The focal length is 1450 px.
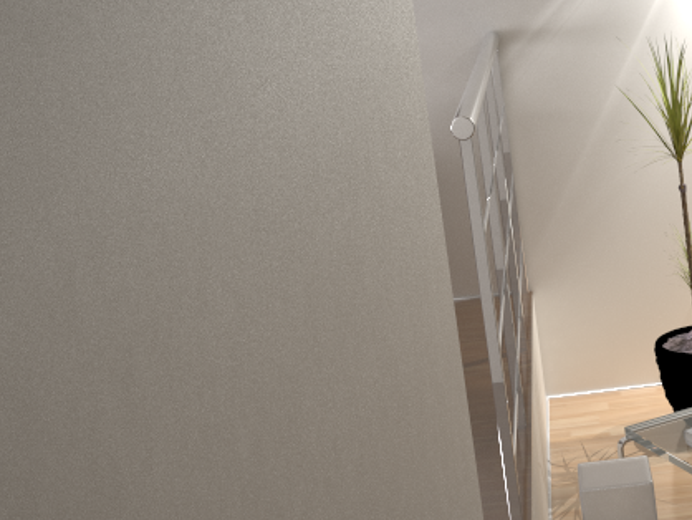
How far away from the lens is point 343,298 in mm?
1202

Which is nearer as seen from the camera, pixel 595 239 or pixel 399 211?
pixel 399 211

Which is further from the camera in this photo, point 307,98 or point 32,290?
point 307,98

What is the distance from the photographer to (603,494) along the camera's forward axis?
3.71m

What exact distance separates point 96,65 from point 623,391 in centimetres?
534

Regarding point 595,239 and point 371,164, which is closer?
point 371,164

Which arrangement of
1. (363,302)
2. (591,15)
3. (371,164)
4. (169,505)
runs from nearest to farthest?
(169,505) < (363,302) < (371,164) < (591,15)

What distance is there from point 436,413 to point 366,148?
47 centimetres

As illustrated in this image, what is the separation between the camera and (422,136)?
202 cm

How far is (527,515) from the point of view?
3689 millimetres

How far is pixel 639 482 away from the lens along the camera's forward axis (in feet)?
12.1

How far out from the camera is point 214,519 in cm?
74

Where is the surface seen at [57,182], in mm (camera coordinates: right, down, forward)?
(-109, -30, 572)

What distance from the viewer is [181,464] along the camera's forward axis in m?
0.70

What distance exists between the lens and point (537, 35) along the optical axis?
5532 mm

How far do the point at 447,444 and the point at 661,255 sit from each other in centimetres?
397

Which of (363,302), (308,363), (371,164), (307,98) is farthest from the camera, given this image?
(371,164)

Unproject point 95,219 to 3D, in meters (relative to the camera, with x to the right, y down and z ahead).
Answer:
(-0.10, -0.02, 0.61)

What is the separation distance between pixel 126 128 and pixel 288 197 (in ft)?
1.18

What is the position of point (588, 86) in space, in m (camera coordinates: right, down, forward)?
(0.94, -0.67, 5.55)

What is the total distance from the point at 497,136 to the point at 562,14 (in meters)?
0.89

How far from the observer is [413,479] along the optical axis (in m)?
1.50

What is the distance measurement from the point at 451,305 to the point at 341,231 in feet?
3.08
